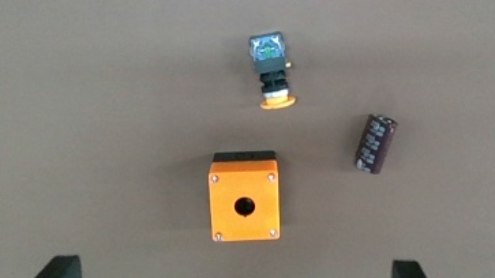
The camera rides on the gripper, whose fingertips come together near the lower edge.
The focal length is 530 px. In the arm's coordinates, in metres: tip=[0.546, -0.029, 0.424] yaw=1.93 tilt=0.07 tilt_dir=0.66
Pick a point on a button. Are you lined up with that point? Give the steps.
Button: pixel (272, 71)
Where the gripper would land: (254, 65)
Error right in the image ≈ 0.019 m
Error up in the image ≈ -0.002 m
Image right, in the arm's axes = (cos(yaw), sin(yaw)) = (cos(1.93), sin(1.93)) = (-0.352, 0.936)
Image up, in the arm's axes = (-sin(yaw), cos(yaw)) = (-0.936, -0.352)
Move = error right × image right + error up × image up = 0.019 × (-0.352, 0.936) + (-0.002) × (-0.936, -0.352) = (-0.005, 0.018) m
New position = tip + move = (0.546, -0.029) + (-0.005, 0.018) = (0.541, -0.011) m
Length of the move = √((-0.005)² + 0.018²) = 0.019 m
Lined up (within 0.02 m)? 0.019 < 0.02, so yes
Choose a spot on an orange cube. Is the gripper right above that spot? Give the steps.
Orange cube: pixel (246, 198)
Where the gripper would land: (254, 65)
Error right in the image ≈ -0.011 m
Error up in the image ≈ -0.135 m
Image right, in the arm's axes = (cos(yaw), sin(yaw)) = (cos(1.93), sin(1.93)) = (-0.352, 0.936)
Image up, in the arm's axes = (-sin(yaw), cos(yaw)) = (-0.936, -0.352)
Move = error right × image right + error up × image up = -0.011 × (-0.352, 0.936) + (-0.135) × (-0.936, -0.352) = (0.130, 0.037) m
New position = tip + move = (0.546, -0.029) + (0.130, 0.037) = (0.676, 0.008) m
Length of the move = √(0.130² + 0.037²) = 0.135 m
Lined up (within 0.02 m)? 0.135 ≥ 0.02, so no
